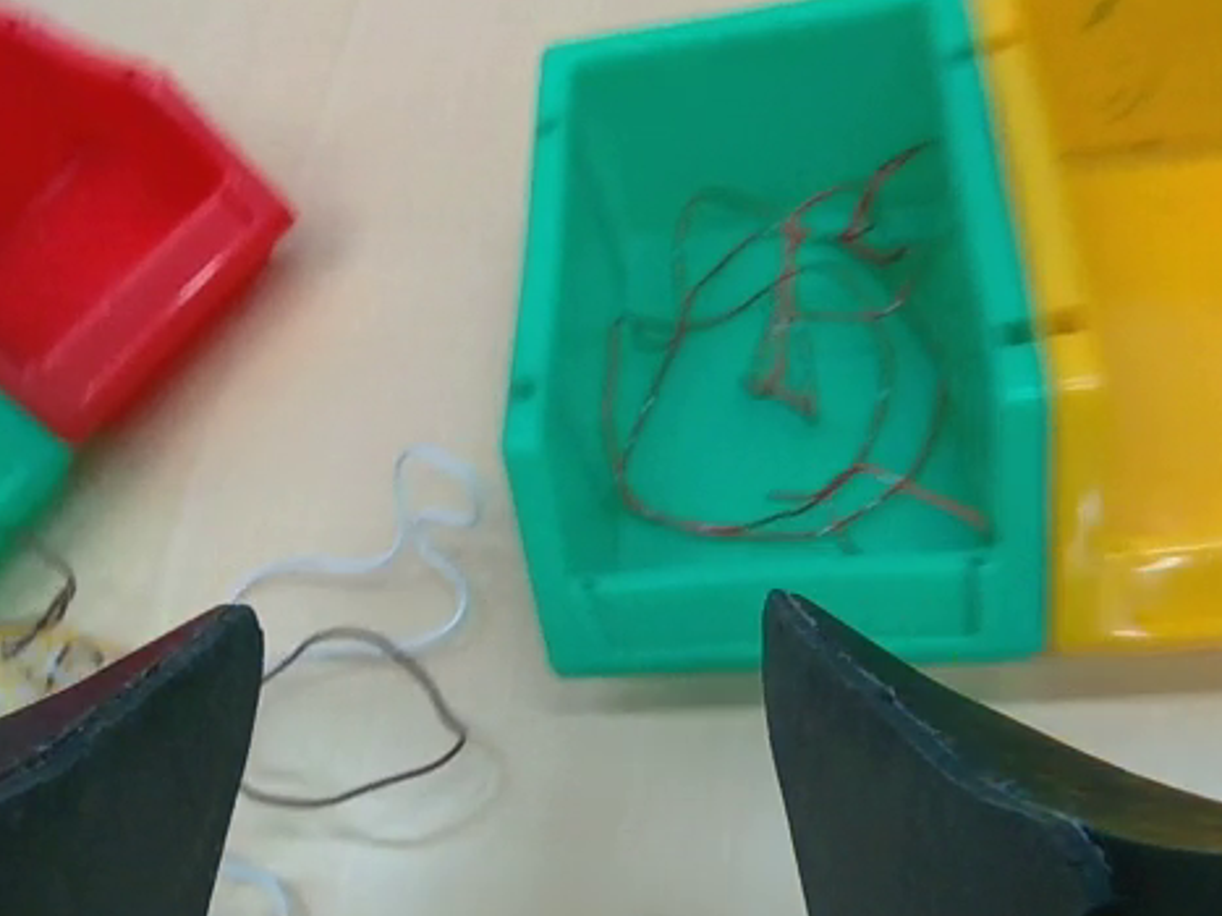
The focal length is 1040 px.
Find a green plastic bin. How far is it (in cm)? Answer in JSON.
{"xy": [781, 103], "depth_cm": 30.6}
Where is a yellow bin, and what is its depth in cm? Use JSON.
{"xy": [1181, 77], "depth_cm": 29.2}
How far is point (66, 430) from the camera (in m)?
0.359
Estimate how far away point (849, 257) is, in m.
0.334
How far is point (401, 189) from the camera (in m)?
0.416
